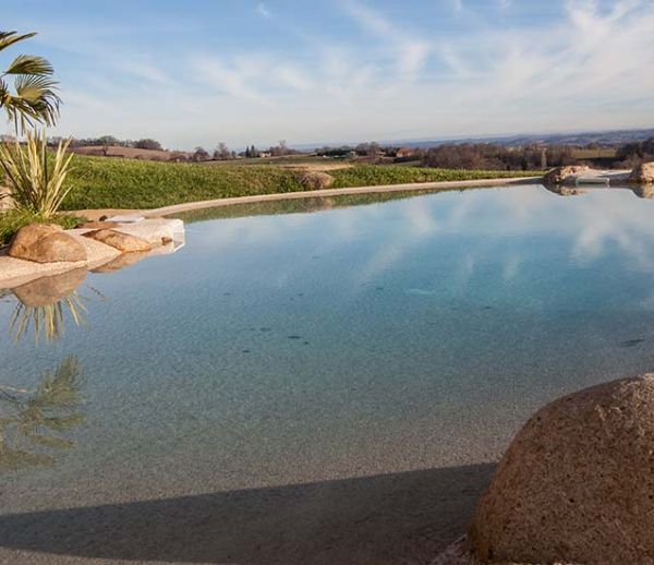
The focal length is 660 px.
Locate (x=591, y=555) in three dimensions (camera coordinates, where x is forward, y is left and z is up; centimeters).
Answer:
(247, -100, -103)

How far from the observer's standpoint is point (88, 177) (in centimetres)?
2447

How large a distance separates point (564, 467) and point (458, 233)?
1169 cm

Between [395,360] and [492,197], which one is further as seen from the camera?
[492,197]

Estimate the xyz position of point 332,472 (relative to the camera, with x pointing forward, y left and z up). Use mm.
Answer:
(4023, -37, -1168)

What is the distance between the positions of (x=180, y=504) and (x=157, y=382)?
2.21 metres

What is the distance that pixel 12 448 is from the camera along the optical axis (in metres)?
4.52

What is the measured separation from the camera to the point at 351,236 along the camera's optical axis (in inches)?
560

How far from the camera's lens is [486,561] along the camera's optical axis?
2.69 m

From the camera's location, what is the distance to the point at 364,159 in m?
41.8

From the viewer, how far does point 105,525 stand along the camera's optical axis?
352cm

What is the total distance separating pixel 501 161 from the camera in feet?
139

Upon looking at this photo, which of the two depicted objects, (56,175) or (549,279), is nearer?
(549,279)

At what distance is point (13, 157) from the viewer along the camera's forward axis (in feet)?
50.0

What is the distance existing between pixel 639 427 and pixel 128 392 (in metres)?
4.22

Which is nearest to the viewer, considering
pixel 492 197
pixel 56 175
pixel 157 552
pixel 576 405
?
pixel 576 405

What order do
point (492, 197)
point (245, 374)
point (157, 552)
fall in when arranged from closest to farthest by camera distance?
point (157, 552), point (245, 374), point (492, 197)

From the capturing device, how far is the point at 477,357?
609 cm

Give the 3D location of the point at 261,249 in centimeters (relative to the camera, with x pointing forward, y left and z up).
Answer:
(1303, 131, 66)

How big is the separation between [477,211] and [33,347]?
13.1 metres

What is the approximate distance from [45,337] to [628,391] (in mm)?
6417

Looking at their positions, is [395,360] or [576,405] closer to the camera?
[576,405]

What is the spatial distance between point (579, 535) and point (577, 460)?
276 millimetres
